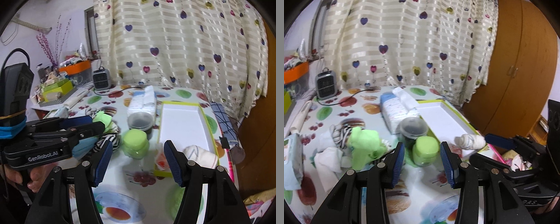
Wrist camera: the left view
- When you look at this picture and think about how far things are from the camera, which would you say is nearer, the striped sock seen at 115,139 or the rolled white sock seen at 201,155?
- Looks like the rolled white sock.
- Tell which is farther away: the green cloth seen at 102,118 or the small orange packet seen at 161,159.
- Probably the green cloth.
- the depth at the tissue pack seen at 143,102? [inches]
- Approximately 12.5 in.
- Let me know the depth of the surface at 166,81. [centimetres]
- Roughly 71.8 cm from the viewpoint.
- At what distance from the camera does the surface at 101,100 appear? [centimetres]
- 53.2 cm or so.
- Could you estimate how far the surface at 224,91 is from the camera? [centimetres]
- I'd say 59.6 cm.
